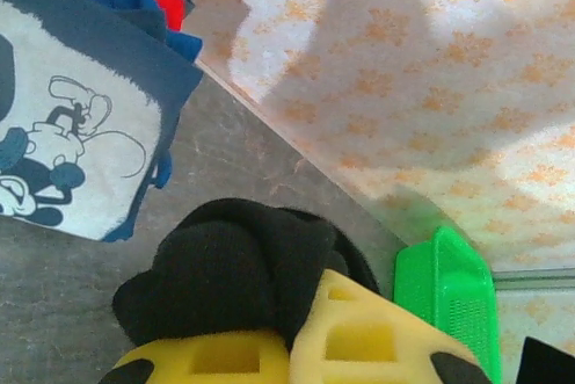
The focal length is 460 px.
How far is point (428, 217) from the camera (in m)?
0.84
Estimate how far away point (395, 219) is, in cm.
85.6
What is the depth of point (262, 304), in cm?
7.2
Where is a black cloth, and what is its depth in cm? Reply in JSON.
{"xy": [241, 265], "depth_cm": 7.4}
